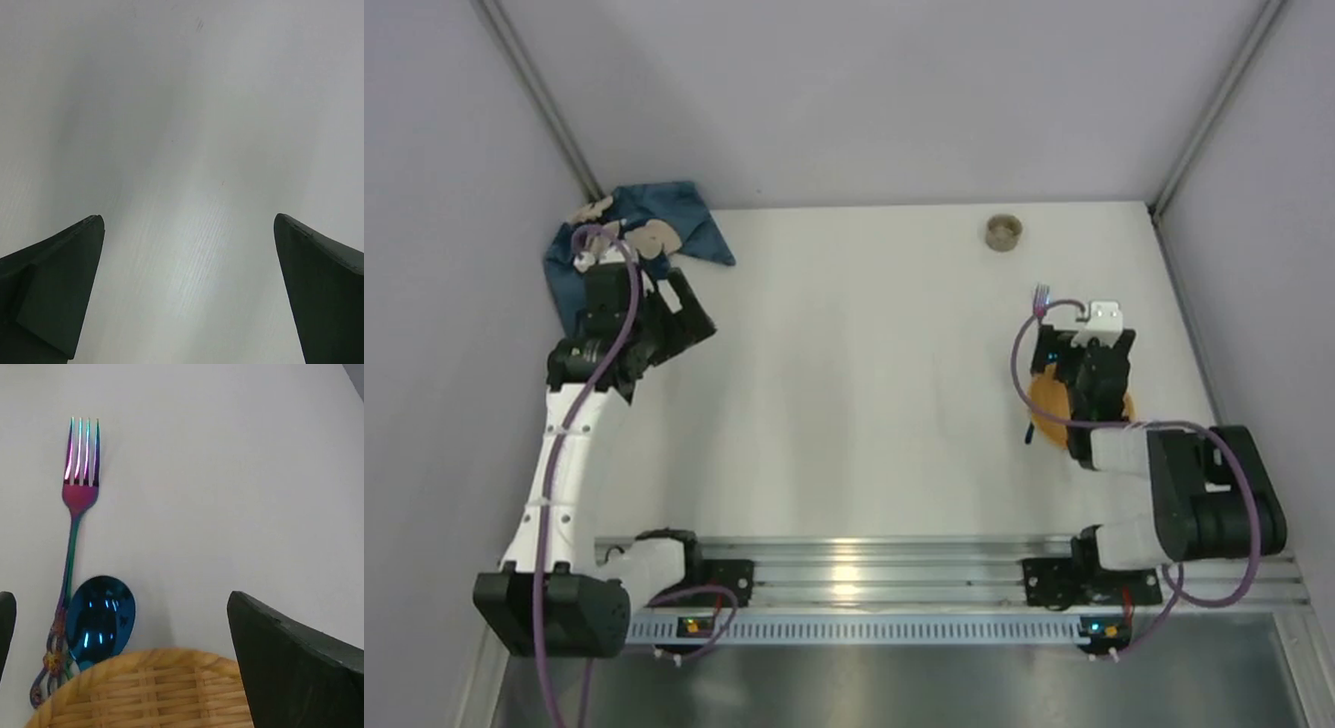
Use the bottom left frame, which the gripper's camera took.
Tool tip moves 1.5 inches along its heading. Still short of the blue spoon at (x=100, y=617) afterwards?
=> no
How far to go forward till I'm level with the iridescent fork at (x=77, y=503), in inches?
=> 4 inches
is the iridescent fork at (x=77, y=503) on the gripper's right side
=> no
Should the end effector go left or right so it's aligned with the blue spoon at (x=100, y=617)?
=> left
